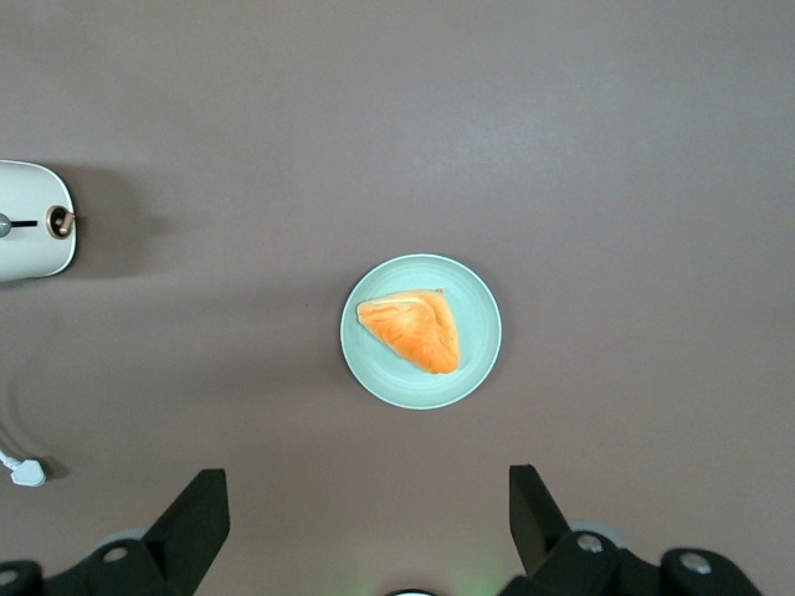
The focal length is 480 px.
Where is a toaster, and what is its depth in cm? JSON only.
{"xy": [31, 237], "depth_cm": 52.1}
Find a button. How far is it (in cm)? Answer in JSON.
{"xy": [57, 222], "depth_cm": 55.4}
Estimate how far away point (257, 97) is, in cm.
56.9
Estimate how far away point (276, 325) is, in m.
0.621
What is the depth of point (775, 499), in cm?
66.2
